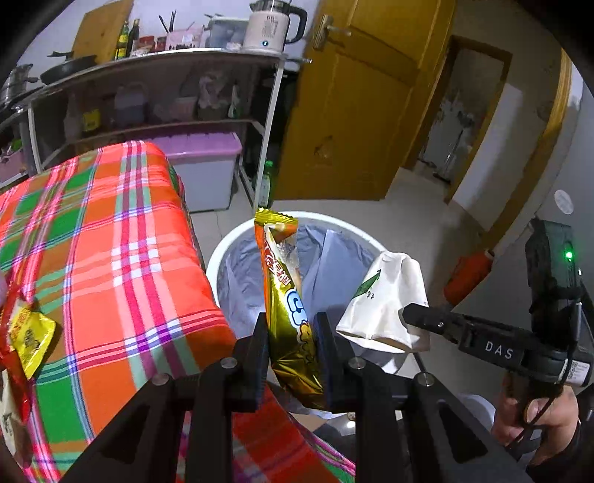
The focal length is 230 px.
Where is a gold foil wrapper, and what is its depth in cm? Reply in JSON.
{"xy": [296, 368], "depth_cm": 10.0}
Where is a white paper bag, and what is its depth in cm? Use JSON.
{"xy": [372, 321], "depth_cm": 18.0}
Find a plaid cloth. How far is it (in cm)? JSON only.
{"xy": [137, 272], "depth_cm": 14.4}
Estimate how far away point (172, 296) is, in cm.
14.0
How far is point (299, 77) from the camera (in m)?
0.72
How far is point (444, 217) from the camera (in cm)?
170.1
